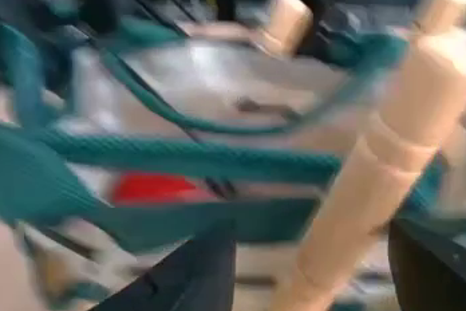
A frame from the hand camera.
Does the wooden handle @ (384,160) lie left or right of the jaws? right
